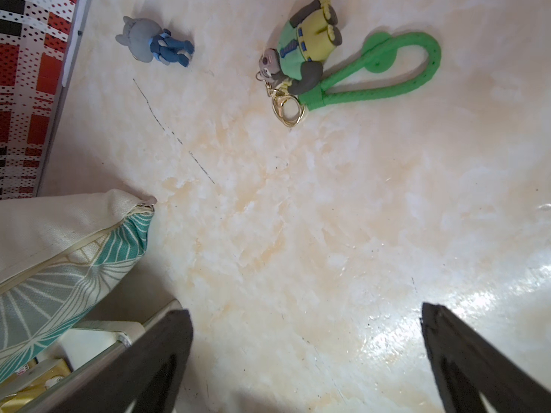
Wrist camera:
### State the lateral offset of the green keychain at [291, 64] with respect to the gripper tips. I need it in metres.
left 0.011

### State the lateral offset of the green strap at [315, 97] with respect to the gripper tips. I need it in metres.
right 0.007

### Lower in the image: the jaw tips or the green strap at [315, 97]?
the jaw tips

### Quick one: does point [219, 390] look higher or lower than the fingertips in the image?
lower

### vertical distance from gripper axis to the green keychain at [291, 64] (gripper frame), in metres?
up 0.080

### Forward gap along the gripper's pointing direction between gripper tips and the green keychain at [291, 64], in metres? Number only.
0.129

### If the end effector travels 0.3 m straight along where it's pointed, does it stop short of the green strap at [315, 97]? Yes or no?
no

